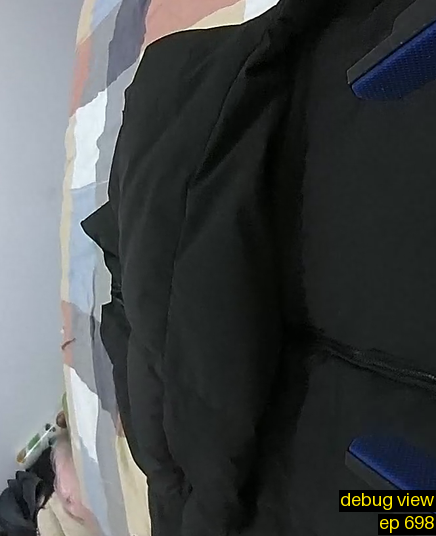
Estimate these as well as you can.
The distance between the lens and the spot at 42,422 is 179.3 centimeters.
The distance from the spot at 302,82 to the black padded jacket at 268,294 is 14.5 centimeters.
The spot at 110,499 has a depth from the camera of 76.8 centimeters.
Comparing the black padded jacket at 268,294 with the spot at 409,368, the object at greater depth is the black padded jacket at 268,294.
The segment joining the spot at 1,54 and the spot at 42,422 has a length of 178.6 centimeters.
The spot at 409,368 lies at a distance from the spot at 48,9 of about 208.8 centimeters.
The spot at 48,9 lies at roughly 153.5 centimeters from the camera.
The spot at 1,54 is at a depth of 146.6 centimeters.
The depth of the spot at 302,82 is 25.0 centimeters.
